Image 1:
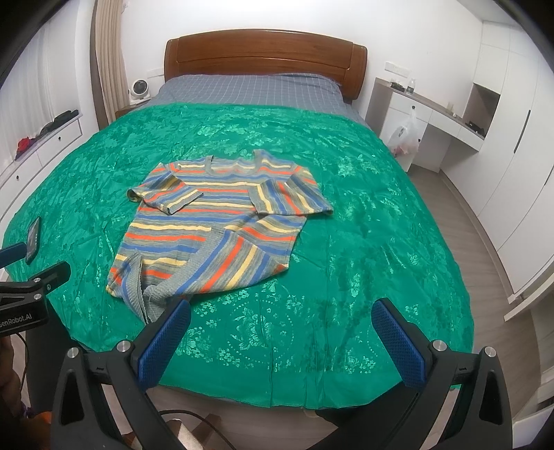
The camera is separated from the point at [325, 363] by 0.8 feet.
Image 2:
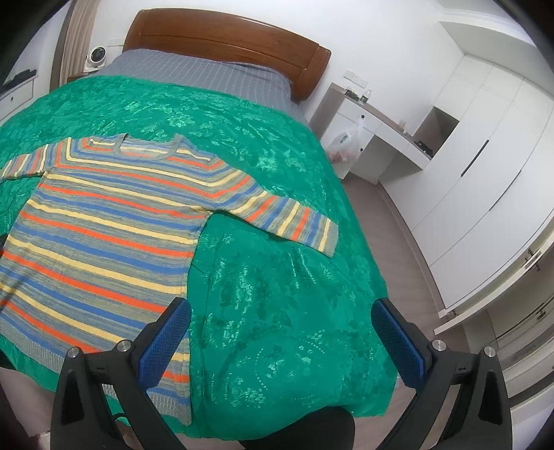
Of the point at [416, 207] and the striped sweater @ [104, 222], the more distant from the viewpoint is the point at [416, 207].
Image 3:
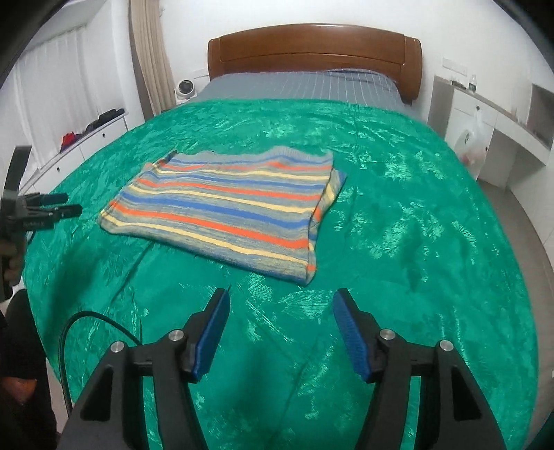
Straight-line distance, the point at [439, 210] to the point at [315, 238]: 0.7 feet.
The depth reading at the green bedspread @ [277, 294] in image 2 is 1.0 feet.
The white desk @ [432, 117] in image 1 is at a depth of 3.9 feet.
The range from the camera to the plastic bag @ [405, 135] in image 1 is 4.3 feet.
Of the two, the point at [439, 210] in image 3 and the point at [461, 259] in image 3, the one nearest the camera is the point at [461, 259] in image 3.
